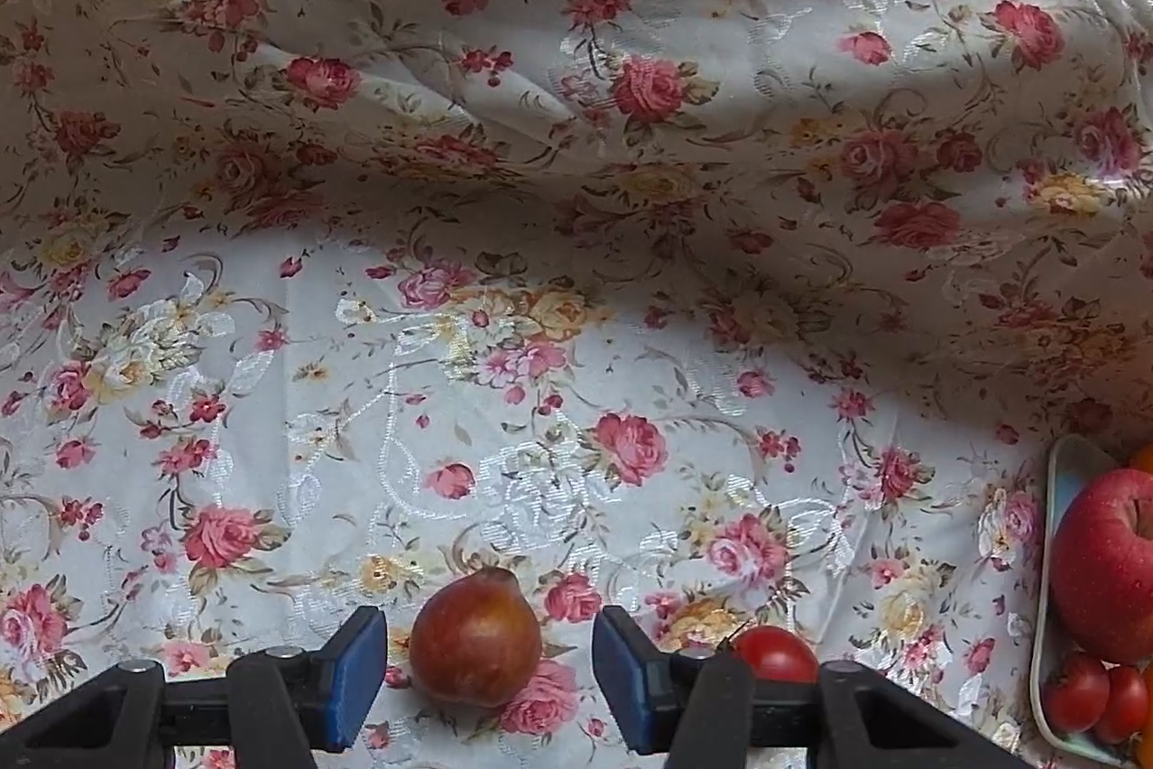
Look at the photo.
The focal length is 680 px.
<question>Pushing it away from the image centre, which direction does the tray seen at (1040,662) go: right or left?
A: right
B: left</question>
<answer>A: right</answer>
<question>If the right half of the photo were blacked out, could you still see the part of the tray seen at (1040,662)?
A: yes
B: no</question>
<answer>B: no</answer>
